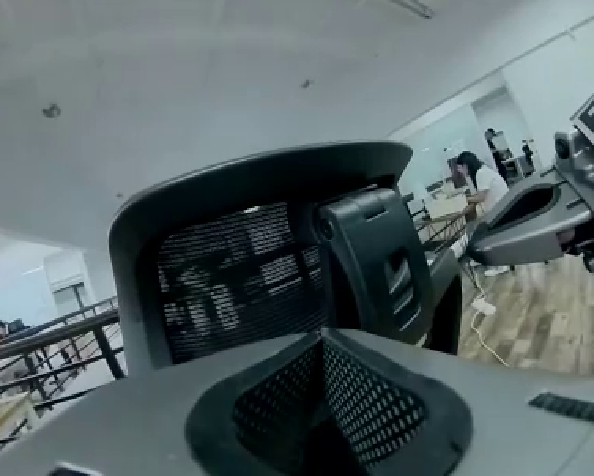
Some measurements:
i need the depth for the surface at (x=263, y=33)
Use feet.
7.4 feet
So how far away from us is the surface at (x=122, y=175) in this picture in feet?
13.0 feet
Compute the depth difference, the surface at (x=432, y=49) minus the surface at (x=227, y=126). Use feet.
-5.3 feet
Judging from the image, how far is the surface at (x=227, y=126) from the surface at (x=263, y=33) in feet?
6.3 feet
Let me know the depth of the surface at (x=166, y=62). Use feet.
7.2 feet
